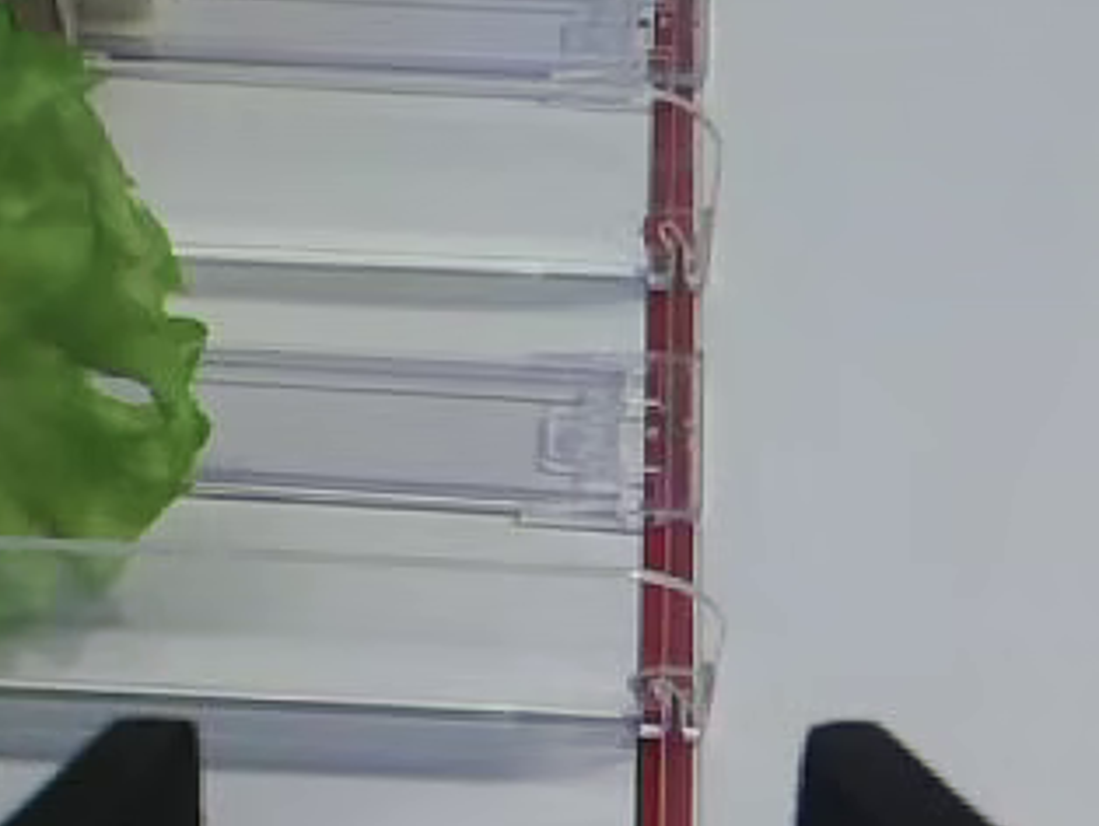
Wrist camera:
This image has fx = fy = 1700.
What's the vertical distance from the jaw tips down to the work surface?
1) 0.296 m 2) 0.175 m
2
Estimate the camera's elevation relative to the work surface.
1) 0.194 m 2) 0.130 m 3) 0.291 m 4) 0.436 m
3
